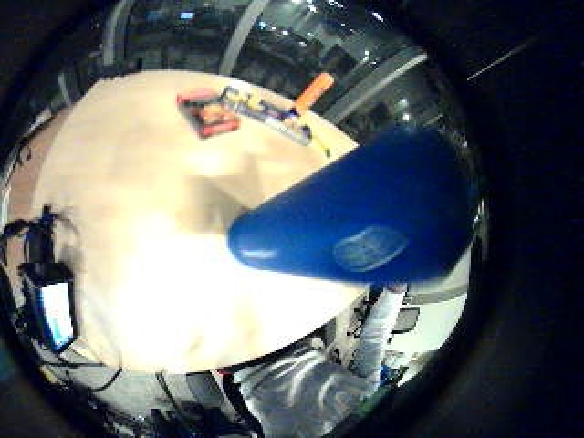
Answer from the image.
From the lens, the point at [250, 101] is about 10.4 in away.
